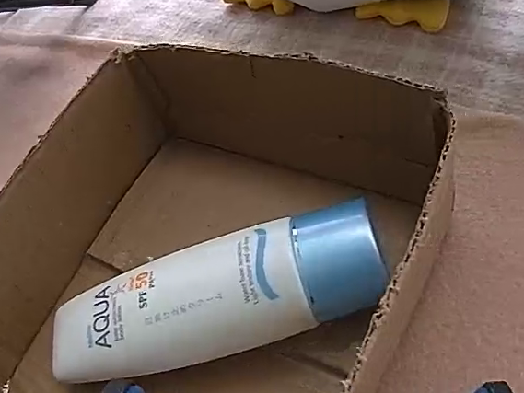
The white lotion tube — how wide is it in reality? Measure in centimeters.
4
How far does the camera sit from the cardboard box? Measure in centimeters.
29
